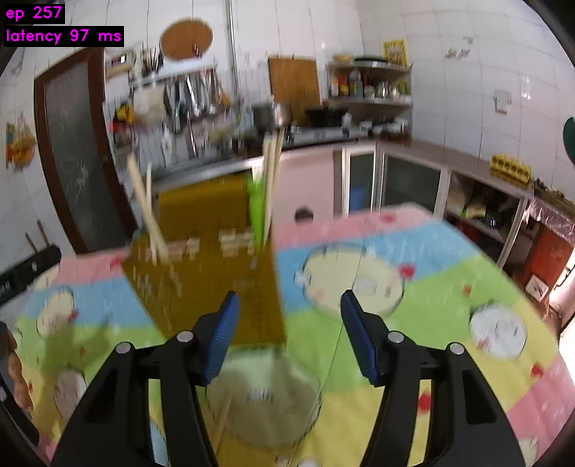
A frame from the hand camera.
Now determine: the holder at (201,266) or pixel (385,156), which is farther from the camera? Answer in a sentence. My answer is pixel (385,156).
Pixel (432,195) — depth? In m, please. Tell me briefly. Roughly 1.123 m from the viewpoint.
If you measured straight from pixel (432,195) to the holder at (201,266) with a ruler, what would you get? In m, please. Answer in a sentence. They're about 1.368 m apart.
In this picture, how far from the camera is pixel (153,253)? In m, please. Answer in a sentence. I'd estimate 0.212 m.
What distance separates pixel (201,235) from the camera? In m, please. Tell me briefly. Close to 0.240 m.
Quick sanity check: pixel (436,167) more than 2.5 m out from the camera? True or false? False.
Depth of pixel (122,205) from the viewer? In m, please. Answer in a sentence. The depth is 1.240 m.
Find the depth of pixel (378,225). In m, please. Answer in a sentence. I'd say 0.397 m.
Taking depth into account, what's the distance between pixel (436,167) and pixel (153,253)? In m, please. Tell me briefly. About 1.351 m.
